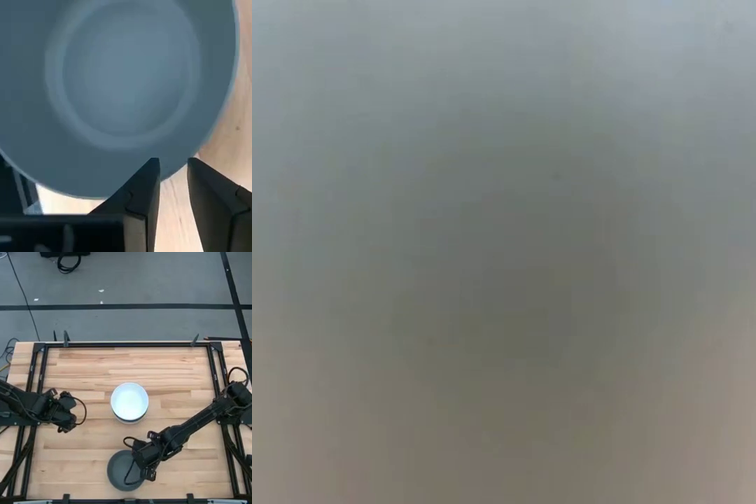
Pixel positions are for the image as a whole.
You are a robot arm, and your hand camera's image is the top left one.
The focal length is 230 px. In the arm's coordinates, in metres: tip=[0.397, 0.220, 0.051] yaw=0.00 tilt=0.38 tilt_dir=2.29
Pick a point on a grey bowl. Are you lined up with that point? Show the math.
Grey bowl: pixel (108, 83)
Going straight down, the gripper lands at: (190, 147)
Error right in the image ≈ -0.063 m
Error up in the image ≈ 0.047 m
Image right, in the arm's axes = (cos(yaw), sin(yaw)) = (cos(0.00), sin(0.00)) = (1.000, 0.000)
Image up, in the arm's axes = (-sin(yaw), cos(yaw)) = (0.000, 1.000)
Move = error right × image right + error up × image up = -0.063 × (1.000, 0.000) + 0.047 × (0.000, 1.000) = (-0.063, 0.047) m
Goal = tip + move = (0.397, 0.220) + (-0.063, 0.047) = (0.334, 0.267) m
Length of the move = √((-0.063)² + 0.047²) = 0.079 m
Lined up (within 0.02 m)? 0.079 ≥ 0.02, so no
